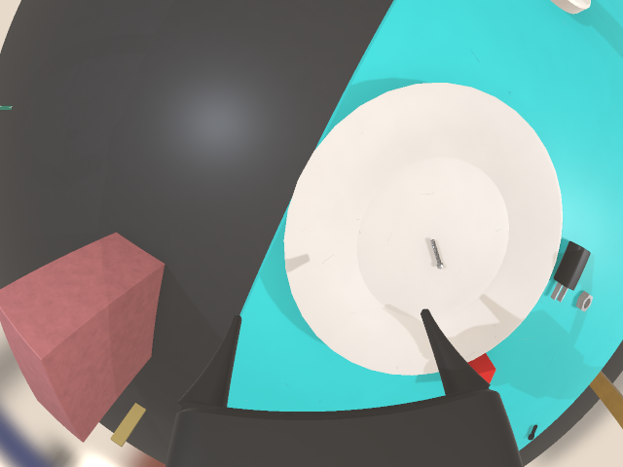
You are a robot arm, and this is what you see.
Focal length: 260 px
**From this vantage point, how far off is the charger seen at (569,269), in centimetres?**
14.7

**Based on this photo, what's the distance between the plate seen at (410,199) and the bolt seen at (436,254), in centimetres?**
4.2

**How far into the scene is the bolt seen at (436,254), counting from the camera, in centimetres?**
16.5

